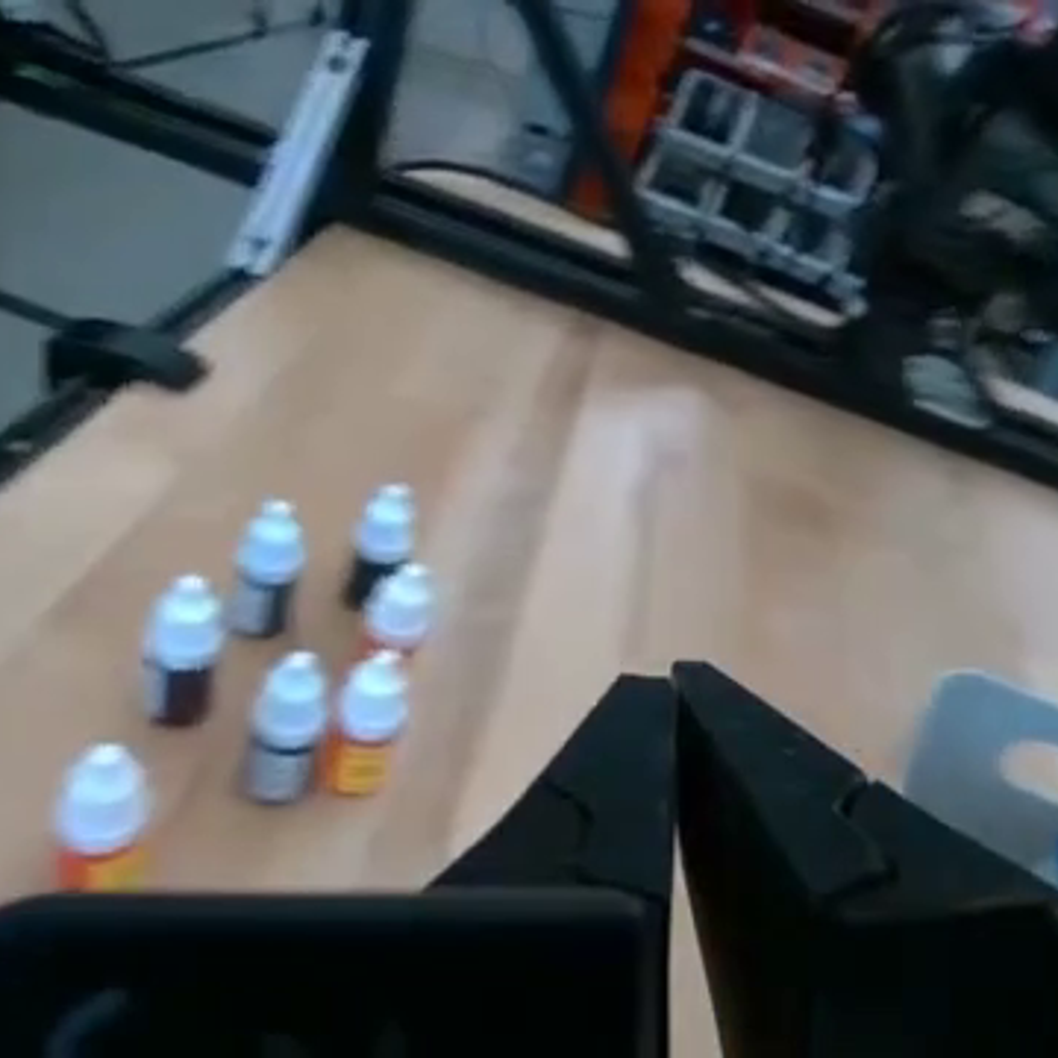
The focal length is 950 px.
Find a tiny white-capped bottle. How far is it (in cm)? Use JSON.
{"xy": [183, 642], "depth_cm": 25.6}
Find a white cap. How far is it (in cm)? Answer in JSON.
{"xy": [107, 783], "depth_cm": 20.6}
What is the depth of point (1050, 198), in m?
0.424
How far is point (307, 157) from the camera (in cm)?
52.5
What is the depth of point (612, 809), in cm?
6.9
